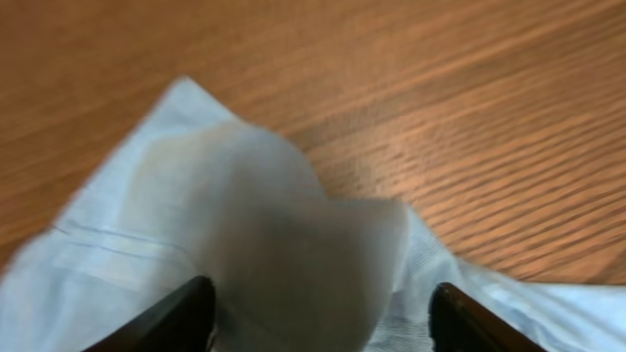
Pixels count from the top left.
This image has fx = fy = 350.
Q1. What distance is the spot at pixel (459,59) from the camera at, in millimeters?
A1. About 149 millimeters.

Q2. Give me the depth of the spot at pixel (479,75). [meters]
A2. Approximately 0.148 meters.

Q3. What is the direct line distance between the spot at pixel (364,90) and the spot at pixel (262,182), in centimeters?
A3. 5.9 centimeters or so.

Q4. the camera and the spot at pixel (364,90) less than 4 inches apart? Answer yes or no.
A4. No.

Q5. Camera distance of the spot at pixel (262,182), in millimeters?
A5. Depth: 141 millimeters.

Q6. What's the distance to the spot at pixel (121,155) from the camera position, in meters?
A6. It's about 0.151 meters away.

